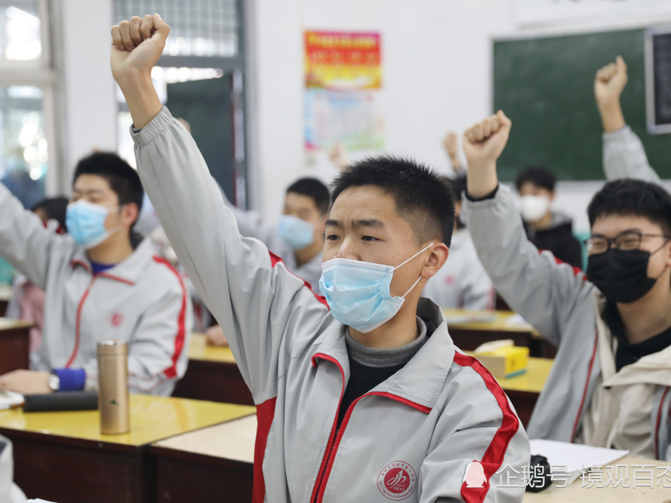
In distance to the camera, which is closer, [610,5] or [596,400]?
[596,400]

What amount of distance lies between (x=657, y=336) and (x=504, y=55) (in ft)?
14.3

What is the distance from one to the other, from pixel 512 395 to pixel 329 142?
4.26 metres

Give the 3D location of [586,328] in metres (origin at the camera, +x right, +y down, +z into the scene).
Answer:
(0.69, 0.21, 2.11)

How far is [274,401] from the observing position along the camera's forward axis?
144 cm

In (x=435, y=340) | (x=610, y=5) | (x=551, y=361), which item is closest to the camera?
(x=435, y=340)

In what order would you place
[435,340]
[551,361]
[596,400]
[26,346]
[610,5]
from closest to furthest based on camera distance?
[435,340], [596,400], [551,361], [26,346], [610,5]

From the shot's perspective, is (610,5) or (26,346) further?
(610,5)

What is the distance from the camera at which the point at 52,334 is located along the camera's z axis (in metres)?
2.66

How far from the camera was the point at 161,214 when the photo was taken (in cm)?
141

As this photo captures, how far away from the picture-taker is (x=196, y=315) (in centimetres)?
423

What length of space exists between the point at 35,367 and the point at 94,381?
113 cm

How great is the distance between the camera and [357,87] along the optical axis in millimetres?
6407

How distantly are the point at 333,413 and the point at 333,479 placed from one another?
0.11 meters

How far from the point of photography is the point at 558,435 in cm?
205

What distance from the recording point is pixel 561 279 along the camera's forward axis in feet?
7.29

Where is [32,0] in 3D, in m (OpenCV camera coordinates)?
(-2.40, -1.99, 5.94)

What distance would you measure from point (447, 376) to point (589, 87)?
4.91 metres

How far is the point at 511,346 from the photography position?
2688 millimetres

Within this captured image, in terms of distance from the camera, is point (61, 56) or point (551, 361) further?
point (61, 56)

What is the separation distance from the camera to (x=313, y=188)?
394 cm

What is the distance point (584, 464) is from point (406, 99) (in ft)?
16.5

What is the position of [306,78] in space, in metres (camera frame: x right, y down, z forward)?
(-0.25, -1.45, 6.34)
